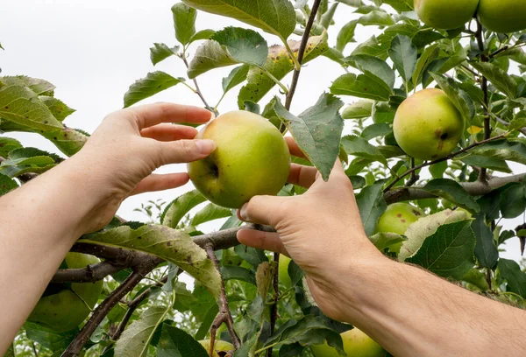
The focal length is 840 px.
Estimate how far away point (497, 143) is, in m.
0.79
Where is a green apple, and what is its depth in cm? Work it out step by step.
Location: (241, 159)
Edges: (202, 194), (275, 128)
Size in pixels = √((275 − 202)² + (194 − 128)²) = 98 px
Real size ≈ 7.6 cm
Distance = focal length × real size / size in pixels = 840 × 7.6 / 98 = 65.1 cm
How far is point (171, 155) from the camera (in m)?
0.62
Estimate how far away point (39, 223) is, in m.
0.57
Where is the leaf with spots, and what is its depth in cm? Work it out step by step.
Location: (164, 249)
Edges: (85, 235), (220, 277)
Size in pixels = √((220 − 85)² + (277 − 235)²) = 141 px
Real size ≈ 10.7 cm
Distance = focal length × real size / size in pixels = 840 × 10.7 / 141 = 63.7 cm
